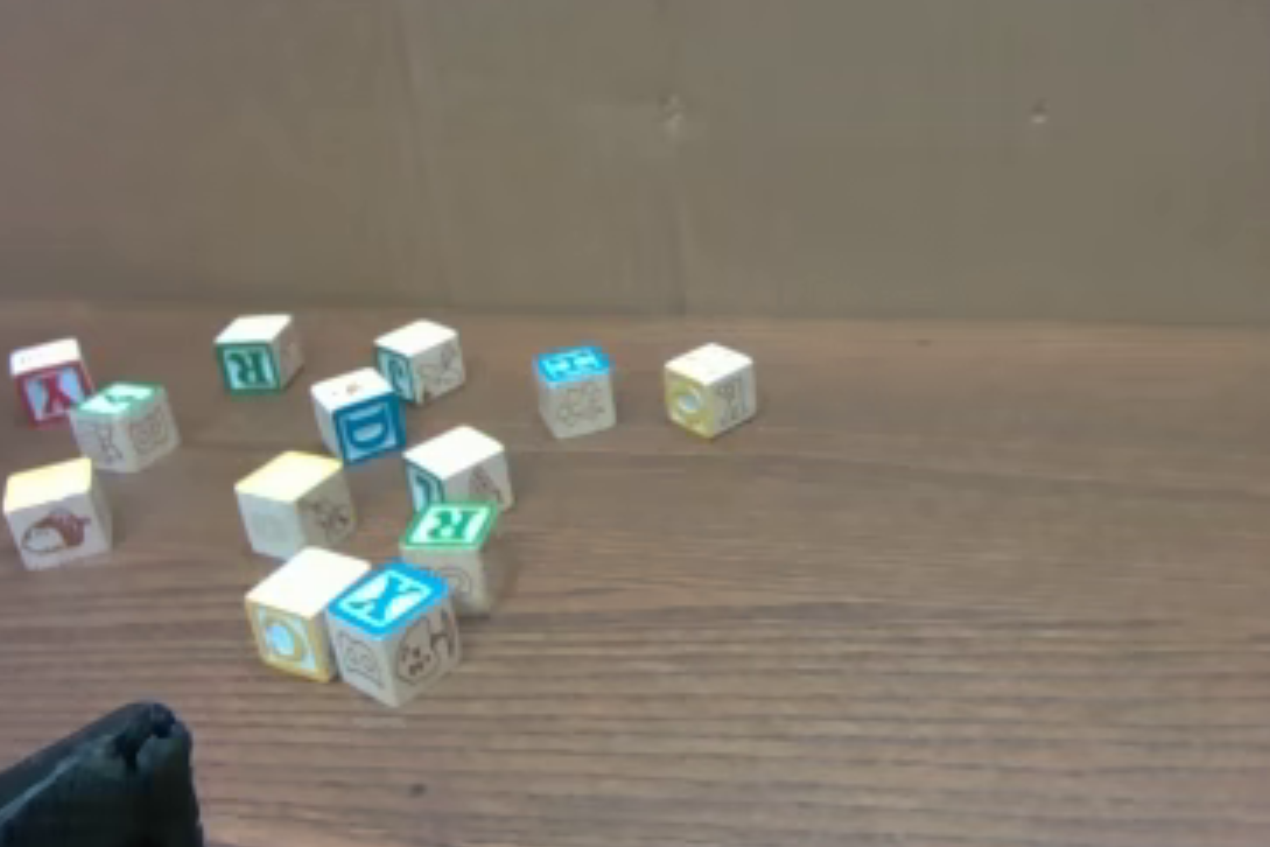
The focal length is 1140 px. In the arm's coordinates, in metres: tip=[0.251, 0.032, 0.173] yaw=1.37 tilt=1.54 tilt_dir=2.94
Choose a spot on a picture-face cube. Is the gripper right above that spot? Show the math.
Picture-face cube: pixel (397, 642)
Spot straight below the gripper: below the picture
Gap right in the picture ≈ -0.131 m
Gap up in the picture ≈ 0.214 m
Picture right, in the arm's axes = (cos(yaw), sin(yaw)) = (cos(1.37), sin(1.37)) = (0.199, 0.980)
Picture up, in the arm's axes = (-sin(yaw), cos(yaw)) = (-0.980, 0.199)
Move = gap right × picture right + gap up × picture up = -0.131 × (0.199, 0.980) + 0.214 × (-0.980, 0.199) = (-0.236, -0.086) m
New position = tip + move = (0.251, 0.032) + (-0.236, -0.086) = (0.015, -0.054) m
Distance to move = √((-0.236)² + (-0.086)²) = 0.251 m
Lined up (within 0.02 m)? 0.251 ≥ 0.02, so no
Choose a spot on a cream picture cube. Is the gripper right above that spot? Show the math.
Cream picture cube: pixel (54, 498)
Spot straight below the gripper: below the picture
Gap right in the picture ≈ -0.294 m
Gap up in the picture ≈ 0.301 m
Picture right, in the arm's axes = (cos(yaw), sin(yaw)) = (cos(1.37), sin(1.37)) = (0.199, 0.980)
Picture up, in the arm's axes = (-sin(yaw), cos(yaw)) = (-0.980, 0.199)
Move = gap right × picture right + gap up × picture up = -0.294 × (0.199, 0.980) + 0.301 × (-0.980, 0.199) = (-0.353, -0.228) m
New position = tip + move = (0.251, 0.032) + (-0.353, -0.228) = (-0.102, -0.196) m
Distance to move = √((-0.353)² + (-0.228)²) = 0.420 m
Lined up (within 0.02 m)? 0.420 ≥ 0.02, so no
